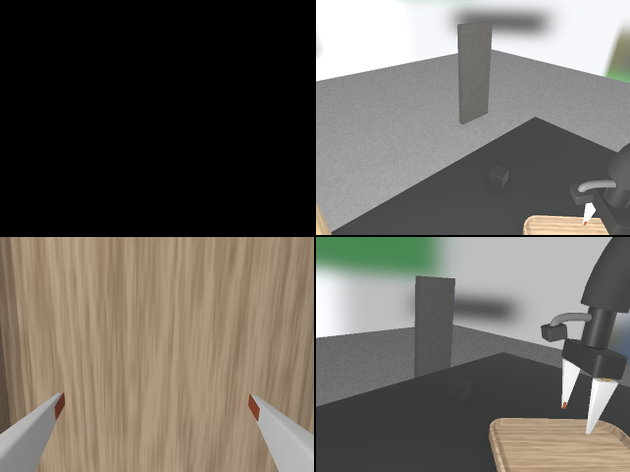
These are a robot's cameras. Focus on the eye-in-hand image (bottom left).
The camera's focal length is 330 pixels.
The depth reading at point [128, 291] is 23.6cm.
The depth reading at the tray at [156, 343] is 24.7cm.
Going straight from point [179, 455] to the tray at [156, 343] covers 9.6cm.
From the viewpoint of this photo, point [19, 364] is 25.2cm away.
